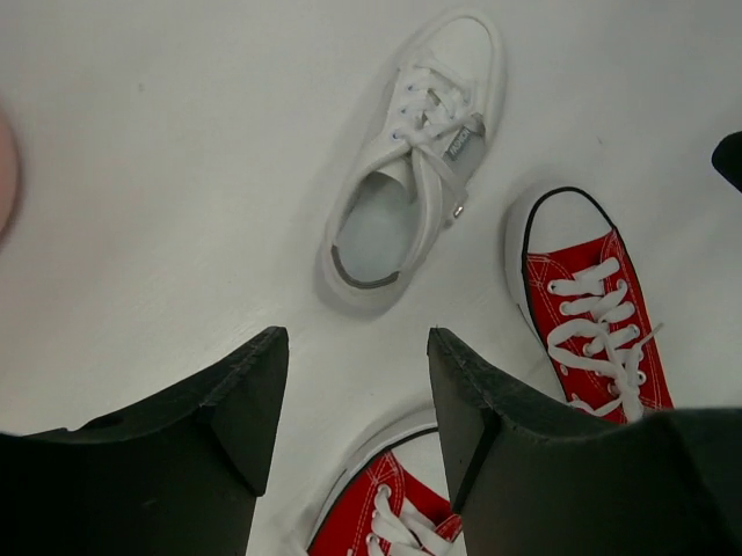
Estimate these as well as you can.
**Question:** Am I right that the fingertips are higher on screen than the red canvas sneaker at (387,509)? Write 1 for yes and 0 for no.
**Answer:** 1.

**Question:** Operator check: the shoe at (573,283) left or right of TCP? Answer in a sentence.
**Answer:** Compared with the jaws, the shoe at (573,283) is off to the right.

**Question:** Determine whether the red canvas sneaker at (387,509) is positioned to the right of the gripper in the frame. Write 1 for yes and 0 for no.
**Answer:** 1

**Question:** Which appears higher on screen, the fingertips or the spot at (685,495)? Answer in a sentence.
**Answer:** The fingertips are higher in the shot.

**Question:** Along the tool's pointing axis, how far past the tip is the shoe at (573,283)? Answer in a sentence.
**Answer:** The approach depth from the fingertips to the shoe at (573,283) is about 11.1 centimetres.

